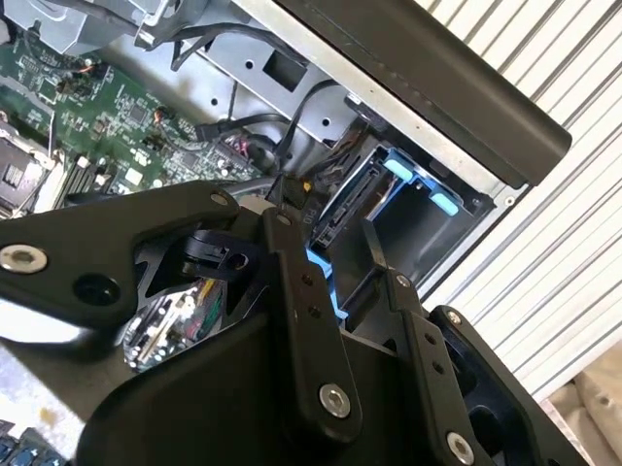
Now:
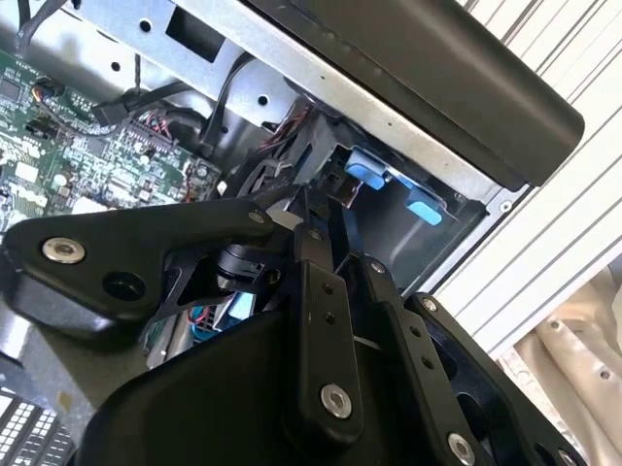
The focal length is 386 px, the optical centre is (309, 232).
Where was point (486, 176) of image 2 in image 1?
[492, 174]
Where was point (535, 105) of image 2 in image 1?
[528, 121]
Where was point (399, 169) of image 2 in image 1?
[425, 167]
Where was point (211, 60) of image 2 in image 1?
[291, 90]
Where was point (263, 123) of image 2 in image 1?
[324, 140]
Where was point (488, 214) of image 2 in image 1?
[495, 206]
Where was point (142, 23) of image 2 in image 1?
[247, 63]
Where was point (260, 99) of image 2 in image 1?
[324, 121]
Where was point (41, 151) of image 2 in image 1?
[148, 161]
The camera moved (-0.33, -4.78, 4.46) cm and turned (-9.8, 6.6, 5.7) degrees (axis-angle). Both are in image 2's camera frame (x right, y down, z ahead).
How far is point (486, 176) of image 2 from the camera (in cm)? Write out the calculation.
In image 1: (492, 174)
Lens distortion: small
Without the rotation = (492, 174) rotated by (9.8, -6.6, -5.7) degrees = (437, 92)
Disparity in y = 92 − 176 = -84 px
Pixels from centre = 92 − 232 = -140 px
Depth = (focal length × move down − pixels from centre × move ahead) ÷ disparity = (386 × (-4.78) − (-140) × 4.46) ÷ (-84) = (-1845.08 − (-624.4)) ÷ (-84) = -1220.68 ÷ (-84) = 14.5 cm
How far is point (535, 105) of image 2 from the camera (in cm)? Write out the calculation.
In image 1: (528, 121)
Lens distortion: small
Without the rotation = (528, 121) rotated by (9.8, -6.6, -5.7) degrees = (470, 34)
Disparity in y = 34 − 105 = -71 px
Pixels from centre = 34 − 232 = -198 px
Depth = (focal length × move down − pixels from centre × move ahead) ÷ disparity = (386 × (-4.78) − (-198) × 4.46) ÷ (-71) = (-1845.08 − (-883.08)) ÷ (-71) = -962 ÷ (-71) = 13.5 cm
